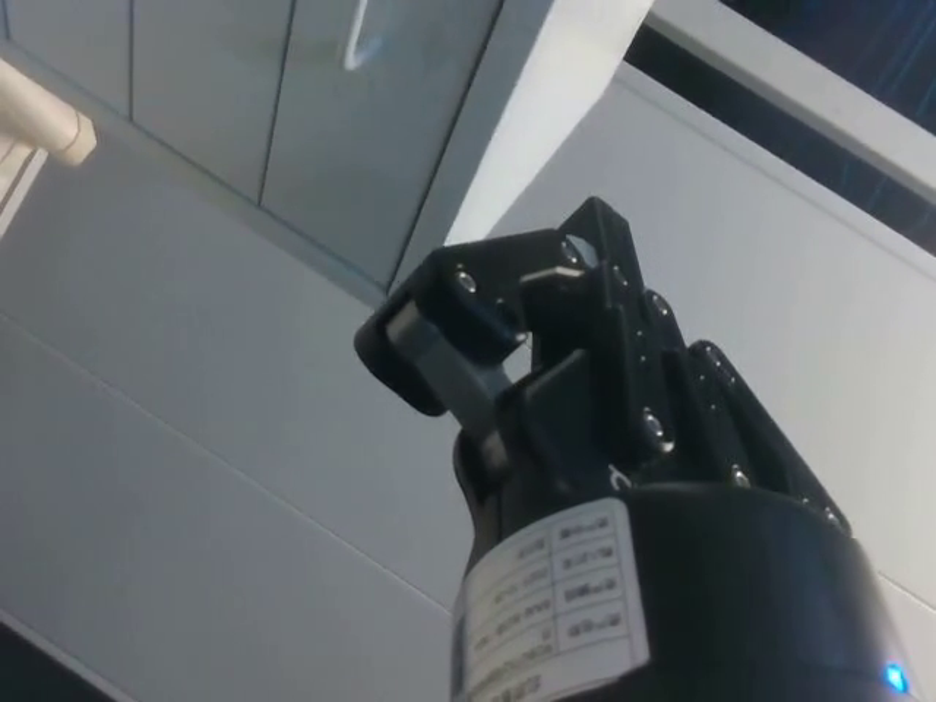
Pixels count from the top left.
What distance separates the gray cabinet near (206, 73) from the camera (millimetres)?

396

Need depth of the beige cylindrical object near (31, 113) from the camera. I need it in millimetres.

591

